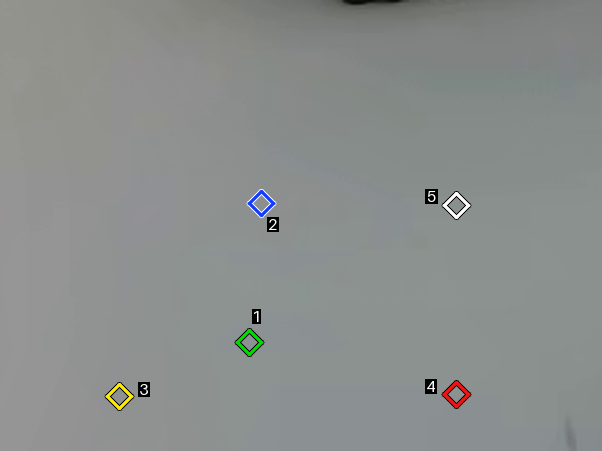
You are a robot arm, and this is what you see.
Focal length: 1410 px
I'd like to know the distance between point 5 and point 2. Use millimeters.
61 mm.

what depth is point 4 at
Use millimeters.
394 mm.

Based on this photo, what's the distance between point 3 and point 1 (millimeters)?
40 mm.

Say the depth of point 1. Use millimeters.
413 mm.

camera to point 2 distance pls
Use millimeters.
447 mm.

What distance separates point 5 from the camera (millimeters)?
439 mm.

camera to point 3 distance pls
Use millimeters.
405 mm.

